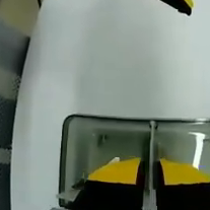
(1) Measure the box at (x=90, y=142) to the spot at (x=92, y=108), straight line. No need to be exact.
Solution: Approx. 3 cm
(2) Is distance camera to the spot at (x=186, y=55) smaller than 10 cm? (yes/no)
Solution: No
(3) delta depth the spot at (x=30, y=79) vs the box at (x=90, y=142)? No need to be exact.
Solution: Approx. 3 cm
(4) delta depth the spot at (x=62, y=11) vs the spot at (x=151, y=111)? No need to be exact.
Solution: Approx. 5 cm
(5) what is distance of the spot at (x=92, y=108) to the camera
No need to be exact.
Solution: Approx. 19 cm
